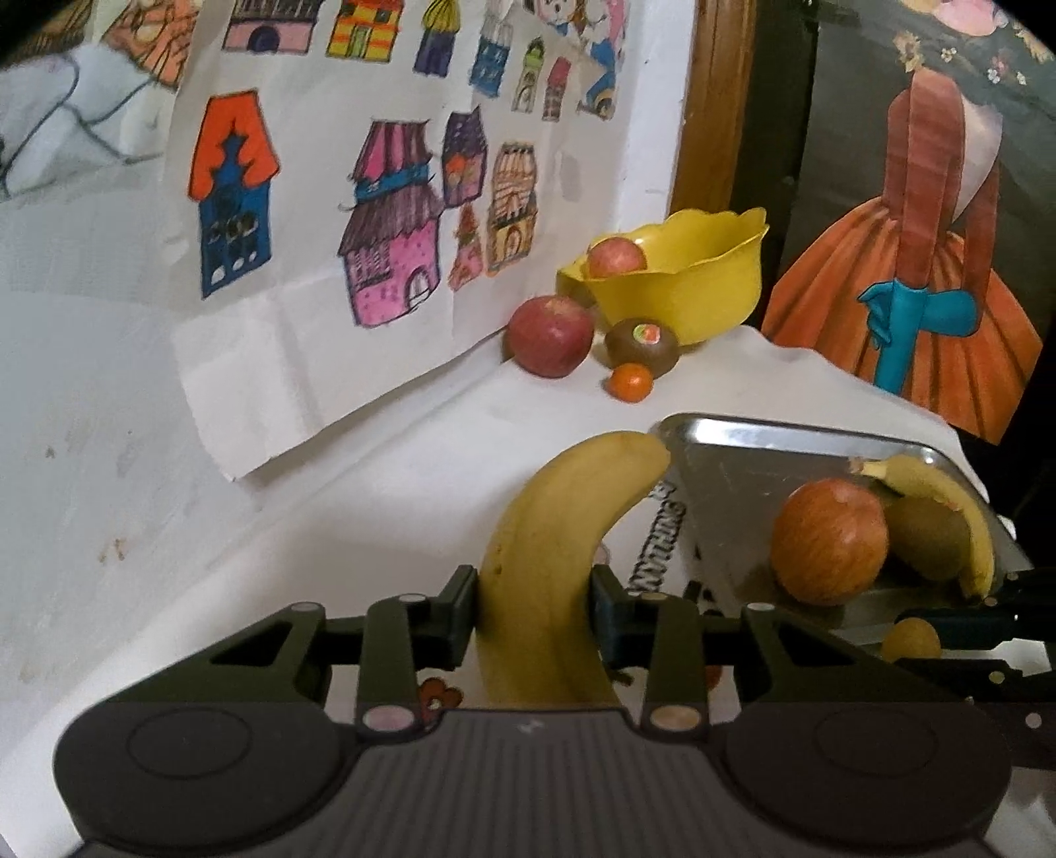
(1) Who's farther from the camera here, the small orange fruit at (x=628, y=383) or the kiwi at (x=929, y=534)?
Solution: small orange fruit
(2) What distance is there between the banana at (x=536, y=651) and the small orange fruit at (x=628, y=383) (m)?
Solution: 0.280
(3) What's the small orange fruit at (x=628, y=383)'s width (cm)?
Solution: 3.3
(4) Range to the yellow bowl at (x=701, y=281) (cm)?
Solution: 38.3
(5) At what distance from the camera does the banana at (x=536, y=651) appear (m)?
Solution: 0.122
